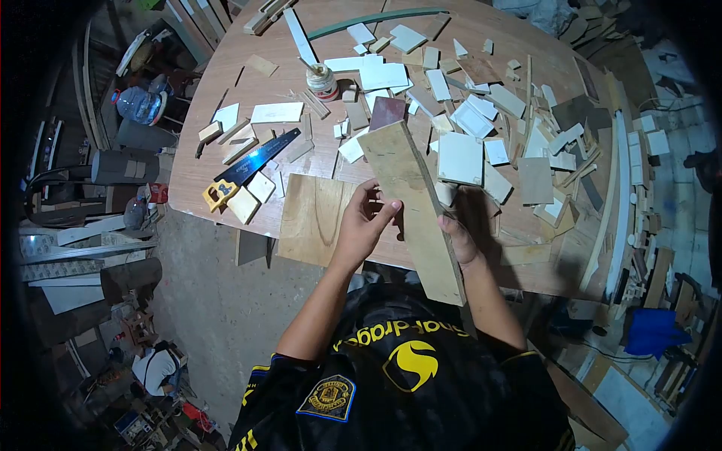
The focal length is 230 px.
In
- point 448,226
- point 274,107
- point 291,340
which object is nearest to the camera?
point 448,226

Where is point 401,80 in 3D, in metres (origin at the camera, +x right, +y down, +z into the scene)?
(0.086, -0.480, 0.610)

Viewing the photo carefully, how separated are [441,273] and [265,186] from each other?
23.54 inches

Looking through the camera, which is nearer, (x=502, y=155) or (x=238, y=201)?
(x=502, y=155)

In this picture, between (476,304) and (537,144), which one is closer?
(476,304)

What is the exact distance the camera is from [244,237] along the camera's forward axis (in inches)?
46.17

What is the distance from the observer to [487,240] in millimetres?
656

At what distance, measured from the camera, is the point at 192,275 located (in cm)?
157.7

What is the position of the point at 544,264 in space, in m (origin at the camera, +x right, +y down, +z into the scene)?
(0.602, 0.110, 0.648)

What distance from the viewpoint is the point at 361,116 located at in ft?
2.08

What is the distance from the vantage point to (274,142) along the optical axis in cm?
66.9

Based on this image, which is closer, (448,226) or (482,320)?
(448,226)

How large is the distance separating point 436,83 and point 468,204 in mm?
401

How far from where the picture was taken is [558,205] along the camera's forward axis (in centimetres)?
56.8

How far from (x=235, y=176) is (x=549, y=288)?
118.5cm

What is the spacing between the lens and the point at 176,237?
5.182 ft

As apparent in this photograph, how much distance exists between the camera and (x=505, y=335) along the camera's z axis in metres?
0.35

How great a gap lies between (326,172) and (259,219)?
27.0 cm

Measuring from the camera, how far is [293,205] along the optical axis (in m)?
0.68

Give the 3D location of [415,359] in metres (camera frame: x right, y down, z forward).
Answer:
(0.056, 0.170, 0.277)

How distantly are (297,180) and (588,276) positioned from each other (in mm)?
1139

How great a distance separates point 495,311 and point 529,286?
0.48 m

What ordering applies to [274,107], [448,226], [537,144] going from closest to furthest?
1. [448,226]
2. [537,144]
3. [274,107]
